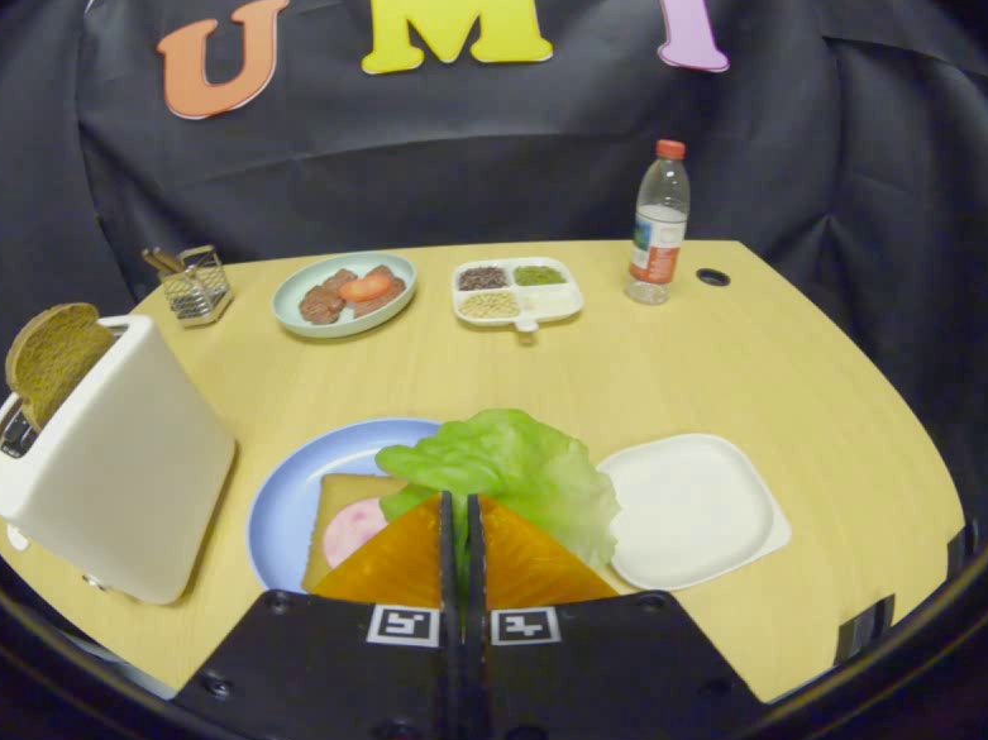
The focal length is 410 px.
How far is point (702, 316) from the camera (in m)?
0.48
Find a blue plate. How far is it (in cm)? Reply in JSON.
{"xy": [342, 453], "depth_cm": 31.2}
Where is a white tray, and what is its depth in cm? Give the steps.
Pixel: (549, 301)
Opposite edges: (452, 294), (582, 294)
Span in pixels = 582 - 452 = 130 px
True span ≈ 16.7 cm
Depth = focal length × true span / span in pixels = 410 × 16.7 / 130 = 52.7 cm
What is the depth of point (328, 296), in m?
0.54
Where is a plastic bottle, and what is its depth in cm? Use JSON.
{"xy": [662, 196], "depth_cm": 42.1}
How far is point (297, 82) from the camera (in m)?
0.59
